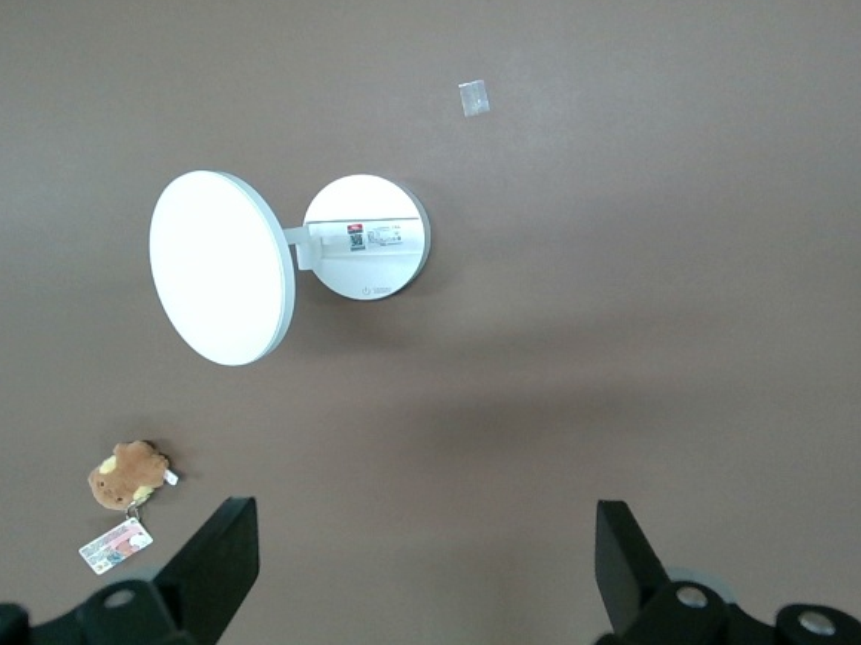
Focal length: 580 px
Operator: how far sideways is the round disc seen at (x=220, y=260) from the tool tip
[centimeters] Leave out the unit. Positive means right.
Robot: -13.3
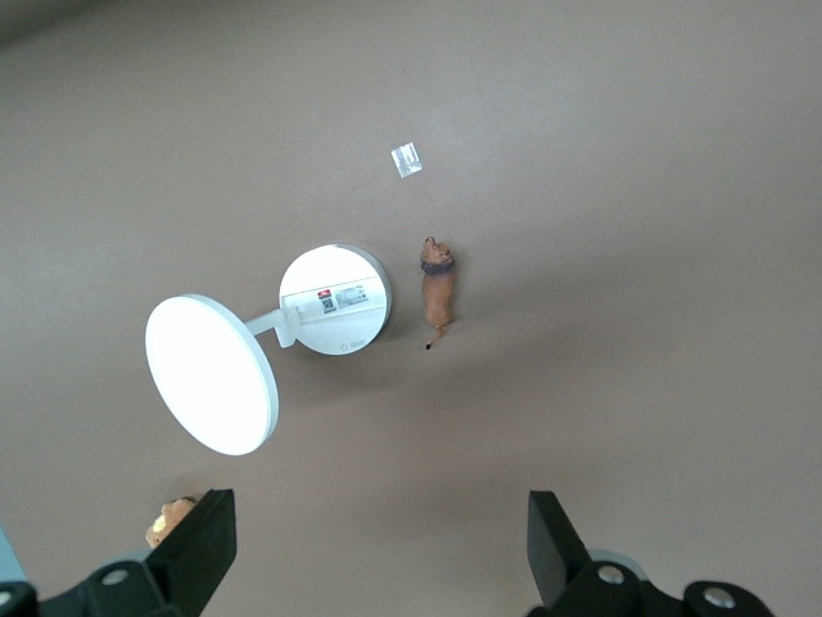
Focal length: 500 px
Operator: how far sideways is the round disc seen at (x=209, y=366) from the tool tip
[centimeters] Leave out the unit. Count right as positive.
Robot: -12.6
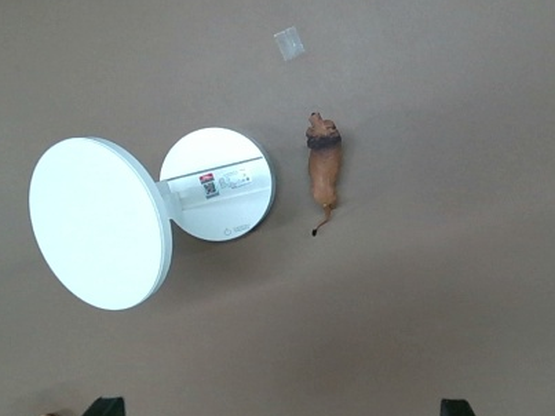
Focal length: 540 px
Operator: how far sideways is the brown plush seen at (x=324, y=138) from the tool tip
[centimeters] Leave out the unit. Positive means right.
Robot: 1.5
